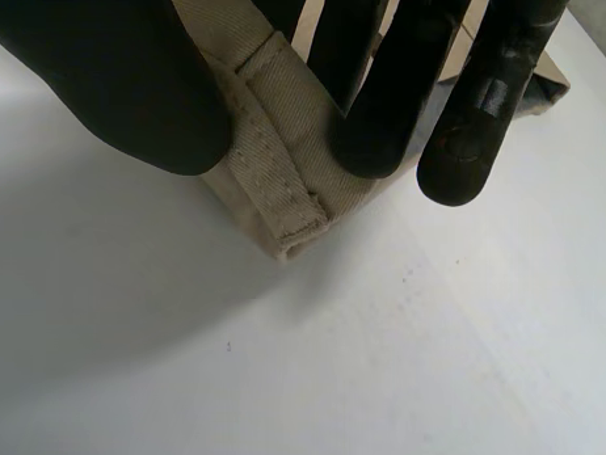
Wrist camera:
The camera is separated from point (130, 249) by 14.3 centimetres.
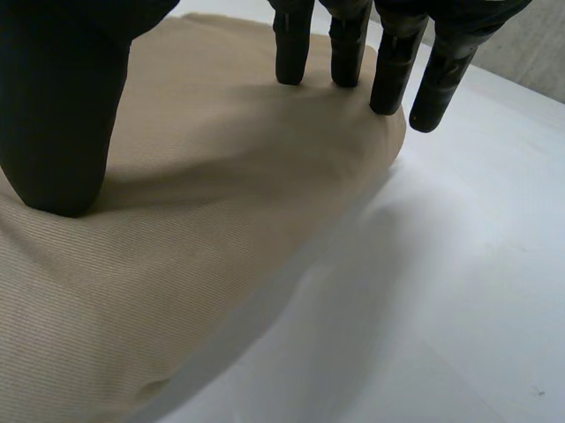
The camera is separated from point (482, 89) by 46.7 centimetres.
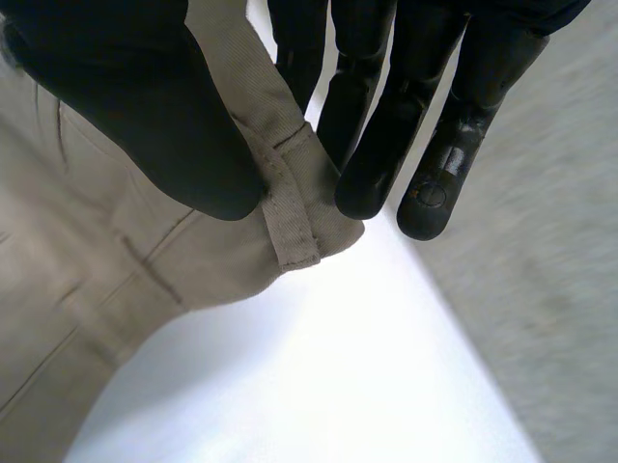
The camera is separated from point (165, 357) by 30.8 centimetres.
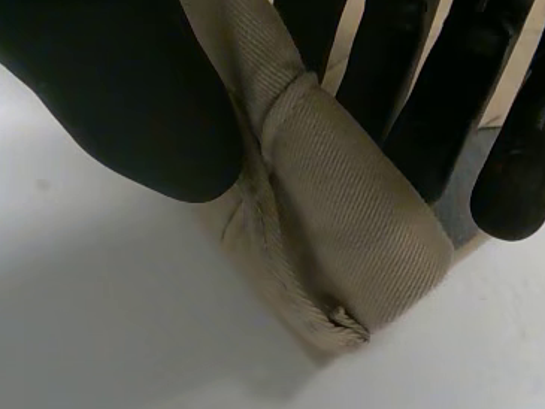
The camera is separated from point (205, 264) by 16.1 centimetres.
